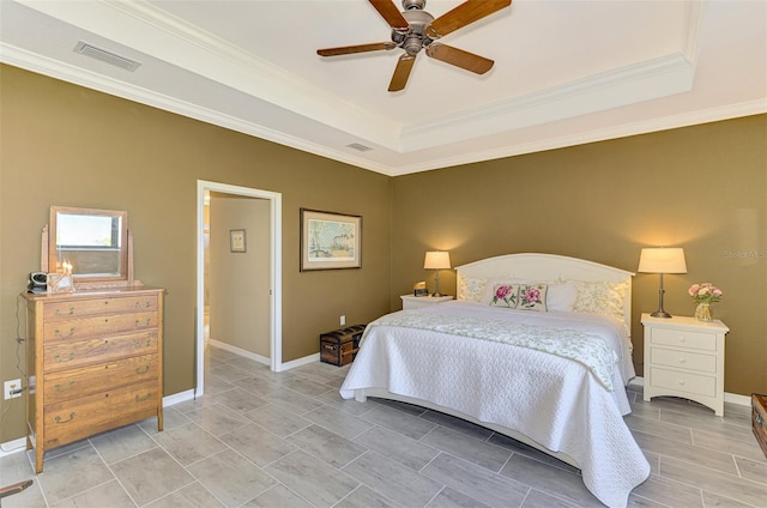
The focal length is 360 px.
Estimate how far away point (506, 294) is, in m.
4.05
